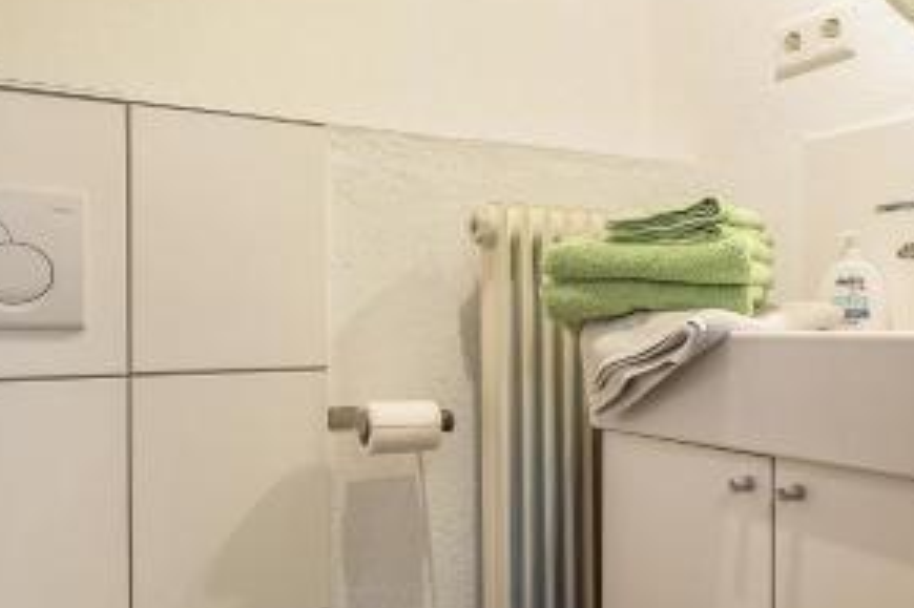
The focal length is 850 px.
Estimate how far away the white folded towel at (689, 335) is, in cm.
95.6
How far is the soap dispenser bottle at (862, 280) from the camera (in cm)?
103.6
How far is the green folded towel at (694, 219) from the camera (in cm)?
100.5
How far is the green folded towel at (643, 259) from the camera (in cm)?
97.1
